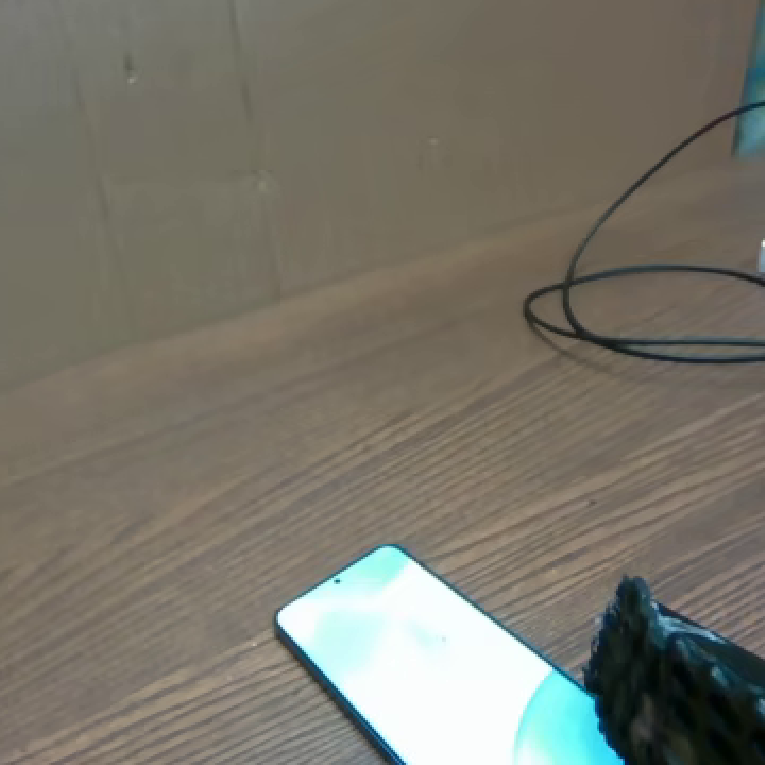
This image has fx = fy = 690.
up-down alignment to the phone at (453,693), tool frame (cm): down 15.4
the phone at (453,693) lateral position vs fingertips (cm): right 6.7
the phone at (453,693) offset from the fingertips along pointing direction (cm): 11.7
